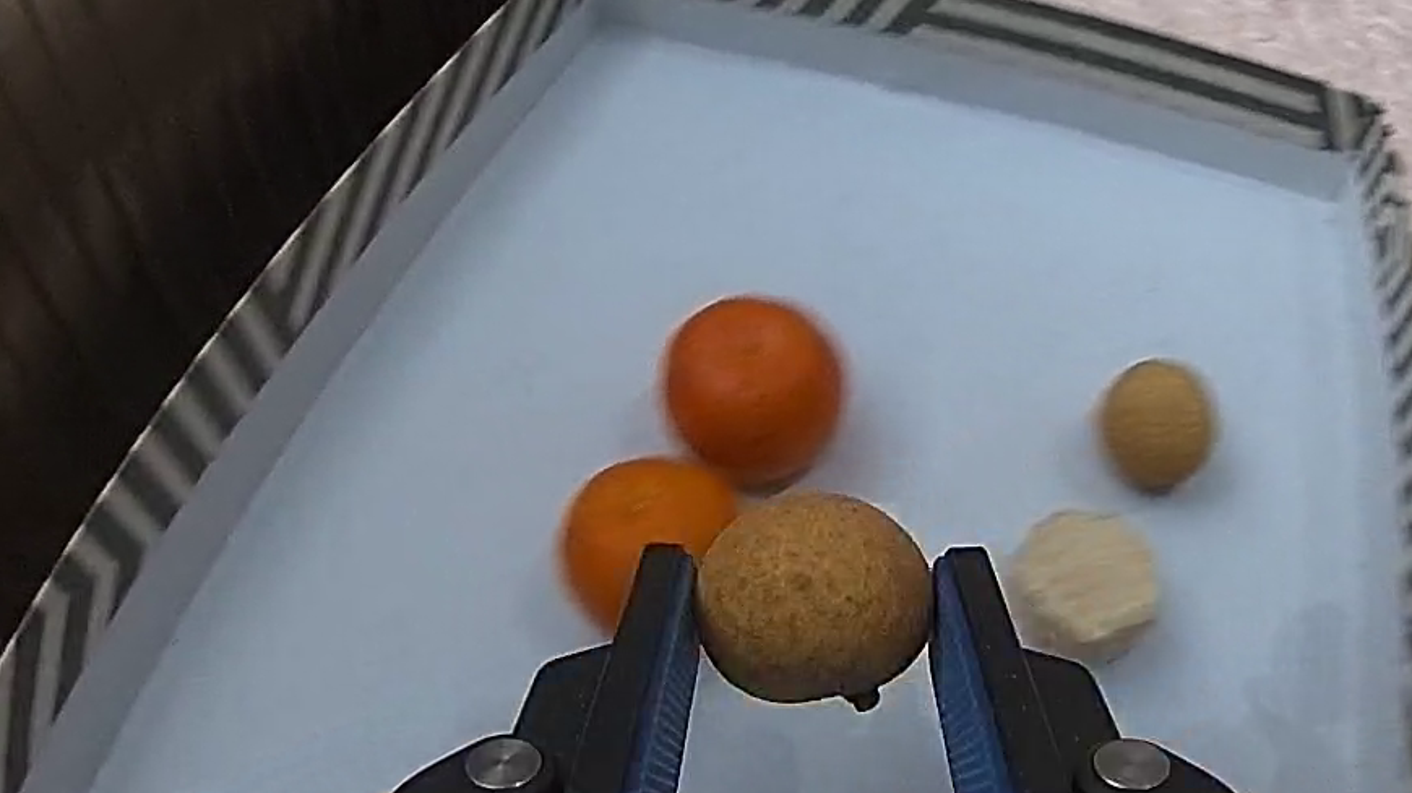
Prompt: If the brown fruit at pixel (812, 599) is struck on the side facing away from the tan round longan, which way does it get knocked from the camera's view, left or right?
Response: right

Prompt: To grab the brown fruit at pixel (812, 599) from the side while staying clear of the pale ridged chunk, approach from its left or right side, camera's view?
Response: left

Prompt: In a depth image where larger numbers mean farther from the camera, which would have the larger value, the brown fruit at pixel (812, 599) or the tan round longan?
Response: the tan round longan

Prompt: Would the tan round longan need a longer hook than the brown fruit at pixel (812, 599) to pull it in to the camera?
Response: yes

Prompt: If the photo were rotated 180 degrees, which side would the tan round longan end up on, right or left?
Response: left

